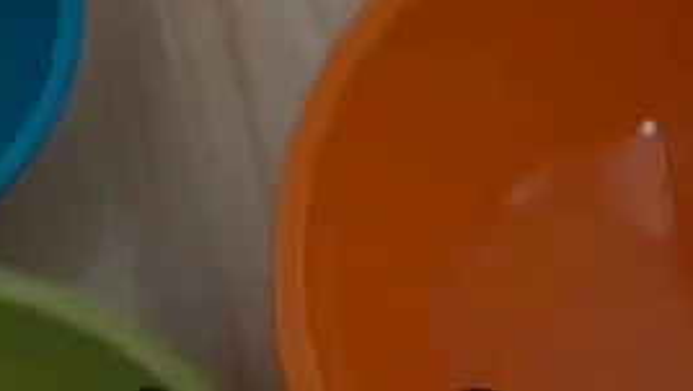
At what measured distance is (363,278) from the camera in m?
0.246

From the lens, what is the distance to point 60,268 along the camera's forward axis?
27.1cm

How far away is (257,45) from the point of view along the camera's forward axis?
312mm

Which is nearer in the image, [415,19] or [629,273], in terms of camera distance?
[415,19]

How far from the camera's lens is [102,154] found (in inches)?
11.31

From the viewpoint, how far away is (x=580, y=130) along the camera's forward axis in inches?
11.65

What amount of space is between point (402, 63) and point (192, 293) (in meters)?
0.104

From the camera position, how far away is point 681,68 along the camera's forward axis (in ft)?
0.940

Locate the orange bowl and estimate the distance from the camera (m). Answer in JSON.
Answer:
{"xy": [637, 278], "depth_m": 0.296}

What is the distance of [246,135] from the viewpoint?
30.0 centimetres

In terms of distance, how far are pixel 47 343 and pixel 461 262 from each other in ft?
0.461

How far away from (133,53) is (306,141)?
12.3 cm

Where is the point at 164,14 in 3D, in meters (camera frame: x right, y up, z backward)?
(-0.068, 0.066, -0.309)

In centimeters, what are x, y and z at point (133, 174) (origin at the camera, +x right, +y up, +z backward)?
(-7.5, 0.7, -28.7)

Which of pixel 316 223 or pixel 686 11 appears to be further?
pixel 686 11

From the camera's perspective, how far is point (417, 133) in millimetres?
257

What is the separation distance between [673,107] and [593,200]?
0.125ft

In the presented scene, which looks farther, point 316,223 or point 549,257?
point 549,257
